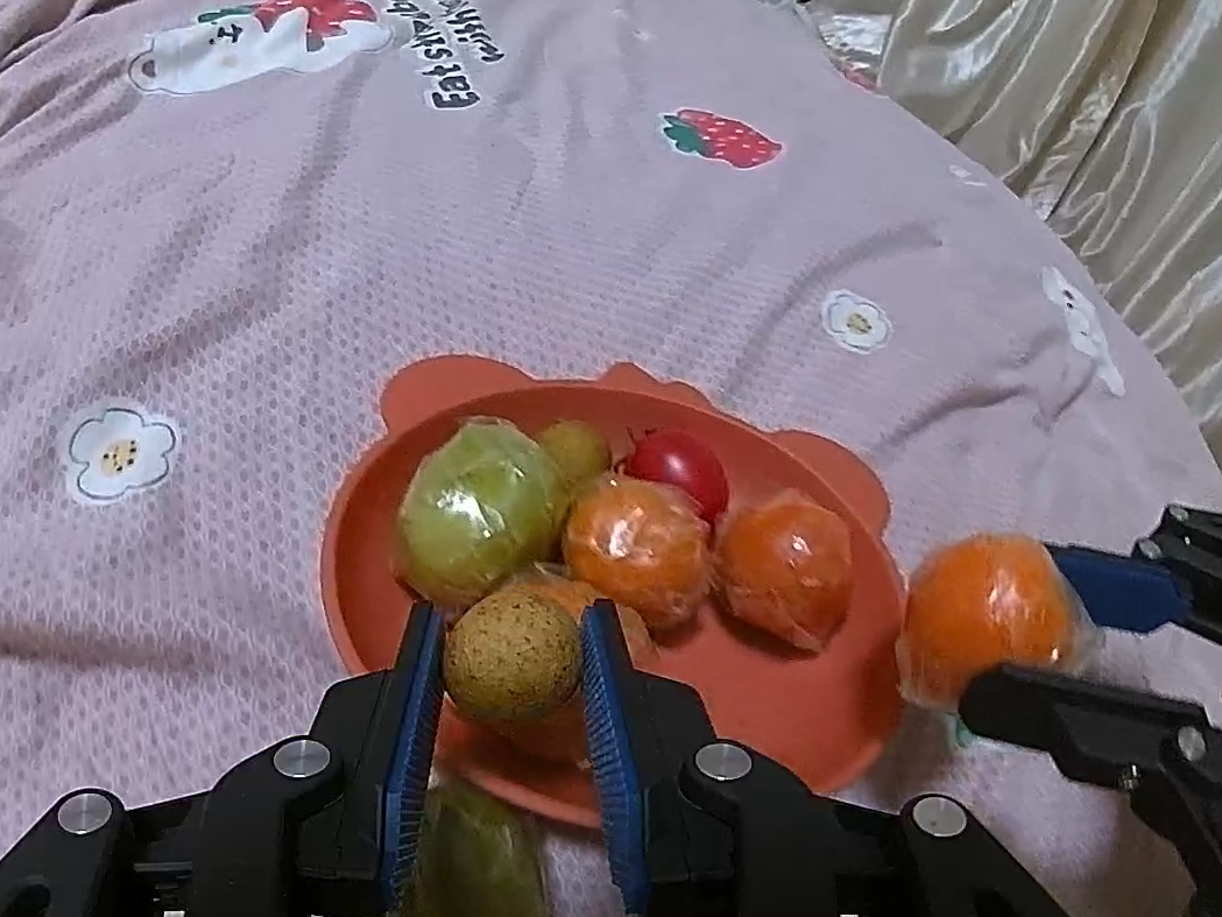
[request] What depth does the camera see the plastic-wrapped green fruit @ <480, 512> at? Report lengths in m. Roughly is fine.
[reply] 0.16 m.
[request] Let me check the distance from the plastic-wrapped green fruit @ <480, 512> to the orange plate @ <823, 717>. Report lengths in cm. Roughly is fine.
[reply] 11 cm.
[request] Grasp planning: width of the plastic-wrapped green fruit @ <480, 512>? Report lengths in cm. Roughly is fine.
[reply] 5 cm.
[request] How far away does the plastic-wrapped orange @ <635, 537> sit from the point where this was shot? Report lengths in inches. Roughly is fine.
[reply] 7 in.
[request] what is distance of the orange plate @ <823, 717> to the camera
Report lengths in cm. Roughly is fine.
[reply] 17 cm.
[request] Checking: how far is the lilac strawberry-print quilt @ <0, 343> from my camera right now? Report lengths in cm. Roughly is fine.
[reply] 18 cm.
